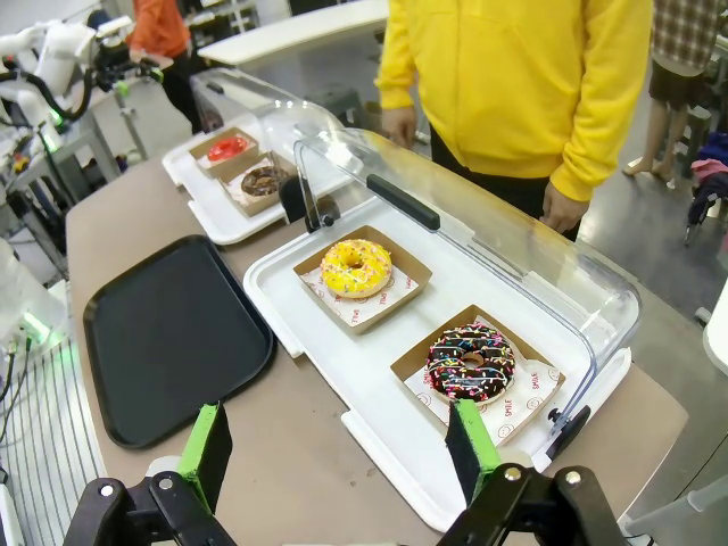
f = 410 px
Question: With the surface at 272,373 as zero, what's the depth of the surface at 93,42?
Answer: 20.4 centimetres.

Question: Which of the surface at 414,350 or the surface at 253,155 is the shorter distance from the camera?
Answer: The surface at 414,350.

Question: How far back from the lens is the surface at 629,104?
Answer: 44.5 centimetres.

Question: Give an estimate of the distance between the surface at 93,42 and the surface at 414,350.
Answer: 95.7 centimetres.

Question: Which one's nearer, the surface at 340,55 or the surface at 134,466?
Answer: The surface at 134,466.

